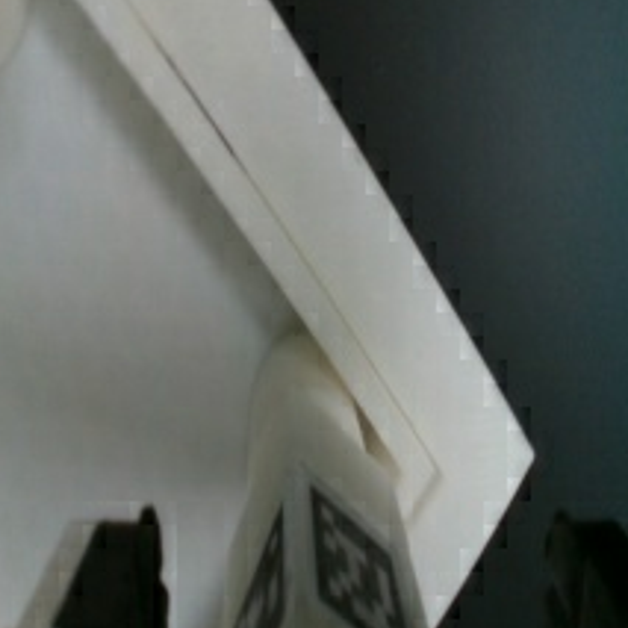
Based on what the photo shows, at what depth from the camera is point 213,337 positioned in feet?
0.479

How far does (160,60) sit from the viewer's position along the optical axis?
0.345ft

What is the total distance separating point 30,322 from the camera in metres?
0.139

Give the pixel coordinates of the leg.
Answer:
(328, 529)

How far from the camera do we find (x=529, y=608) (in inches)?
7.13

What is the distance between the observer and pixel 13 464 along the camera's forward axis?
0.479 feet

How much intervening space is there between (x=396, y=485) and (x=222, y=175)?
2.66 inches

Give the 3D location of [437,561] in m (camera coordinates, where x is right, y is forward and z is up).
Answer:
(0.037, 0.137, -0.041)

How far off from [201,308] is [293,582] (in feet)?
0.265

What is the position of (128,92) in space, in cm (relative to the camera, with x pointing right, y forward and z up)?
(-5.2, 13.1, 3.5)

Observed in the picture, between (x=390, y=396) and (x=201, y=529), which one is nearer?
(x=390, y=396)

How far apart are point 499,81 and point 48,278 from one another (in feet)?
0.457

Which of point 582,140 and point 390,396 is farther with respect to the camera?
point 582,140

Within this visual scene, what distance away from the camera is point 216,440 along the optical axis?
0.500 feet

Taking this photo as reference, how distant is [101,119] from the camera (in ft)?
0.431

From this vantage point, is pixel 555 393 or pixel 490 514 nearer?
pixel 490 514

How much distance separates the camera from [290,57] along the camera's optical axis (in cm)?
10.8

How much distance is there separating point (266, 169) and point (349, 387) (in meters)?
0.039
